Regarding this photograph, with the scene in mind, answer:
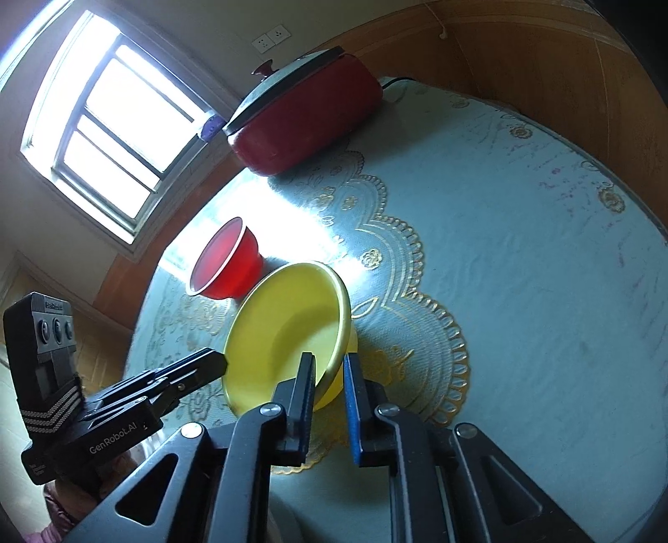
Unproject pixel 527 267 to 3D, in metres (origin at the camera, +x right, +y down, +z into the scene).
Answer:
(0.130, -0.017, 0.132)

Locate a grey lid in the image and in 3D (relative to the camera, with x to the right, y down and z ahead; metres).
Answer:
[285, 72], at (-0.071, -0.361, 0.304)

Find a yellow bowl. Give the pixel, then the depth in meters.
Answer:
[288, 330], 0.204 meters

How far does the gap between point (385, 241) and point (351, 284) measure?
1.90 inches

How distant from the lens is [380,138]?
0.32 metres

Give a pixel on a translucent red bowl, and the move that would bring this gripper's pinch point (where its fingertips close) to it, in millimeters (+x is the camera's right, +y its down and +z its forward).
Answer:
[226,263], offset (-110, -67, 128)

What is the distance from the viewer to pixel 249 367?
0.19 meters

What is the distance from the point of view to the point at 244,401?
16.3 cm

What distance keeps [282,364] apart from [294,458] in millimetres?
134

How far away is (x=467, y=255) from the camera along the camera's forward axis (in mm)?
164

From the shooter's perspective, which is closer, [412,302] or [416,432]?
[416,432]

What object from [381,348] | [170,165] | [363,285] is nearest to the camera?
[381,348]

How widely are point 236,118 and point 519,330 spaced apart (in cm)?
48.2

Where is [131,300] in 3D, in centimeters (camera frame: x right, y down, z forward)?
(-186.1, 7.6, 190.9)

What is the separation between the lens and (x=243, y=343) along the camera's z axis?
19.7 centimetres

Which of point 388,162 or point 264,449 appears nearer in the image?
point 264,449

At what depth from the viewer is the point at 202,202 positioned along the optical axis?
4.552ft

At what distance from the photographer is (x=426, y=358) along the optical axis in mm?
149

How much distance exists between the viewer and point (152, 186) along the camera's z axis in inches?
52.02

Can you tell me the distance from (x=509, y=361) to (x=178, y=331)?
46.6cm
